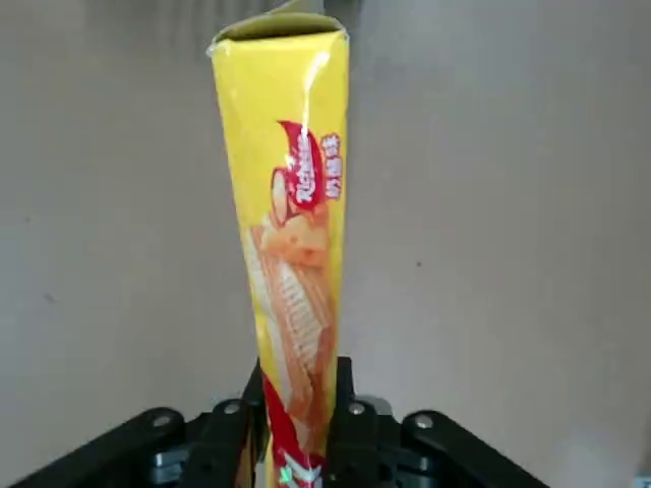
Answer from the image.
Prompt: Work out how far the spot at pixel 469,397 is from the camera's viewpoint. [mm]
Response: Close to 414mm.

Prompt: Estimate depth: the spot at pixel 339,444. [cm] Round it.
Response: It's roughly 9cm from the lens.

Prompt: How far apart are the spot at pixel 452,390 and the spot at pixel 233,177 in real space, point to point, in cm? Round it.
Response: approx 39cm

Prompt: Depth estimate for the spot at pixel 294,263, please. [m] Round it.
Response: That's 0.10m.

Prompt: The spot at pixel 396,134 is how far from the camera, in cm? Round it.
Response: It's about 36cm away.

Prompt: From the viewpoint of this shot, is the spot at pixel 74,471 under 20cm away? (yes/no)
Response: yes

